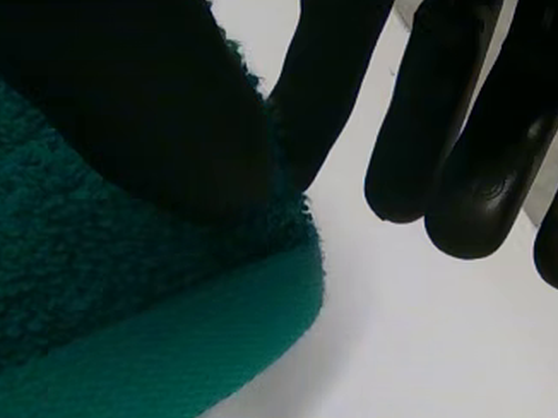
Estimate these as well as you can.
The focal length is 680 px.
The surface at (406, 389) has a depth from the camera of 26.4cm.
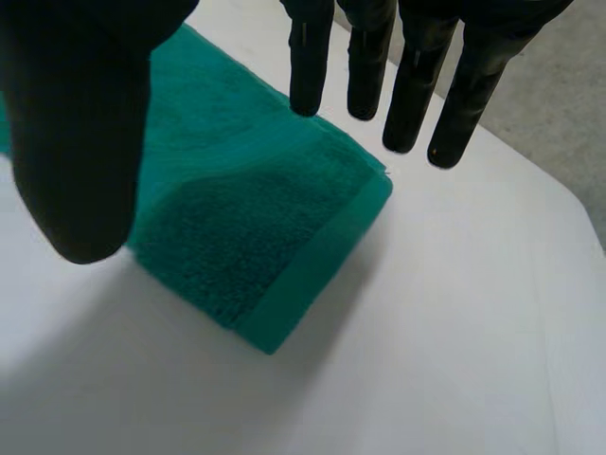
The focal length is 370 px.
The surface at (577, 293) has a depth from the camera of 33.8cm.
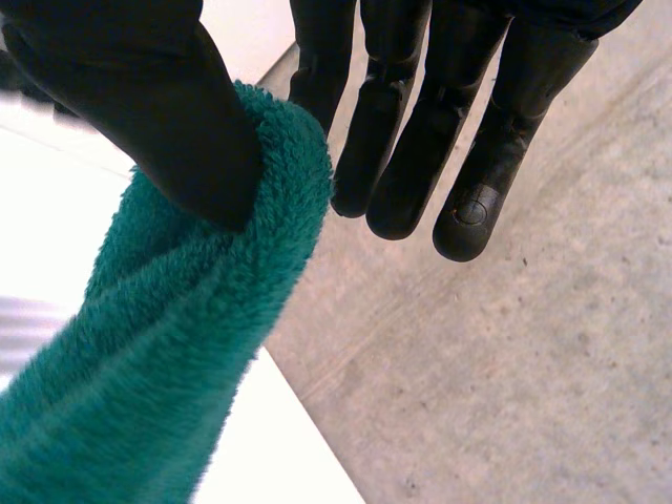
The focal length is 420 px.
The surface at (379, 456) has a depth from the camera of 64.2cm.
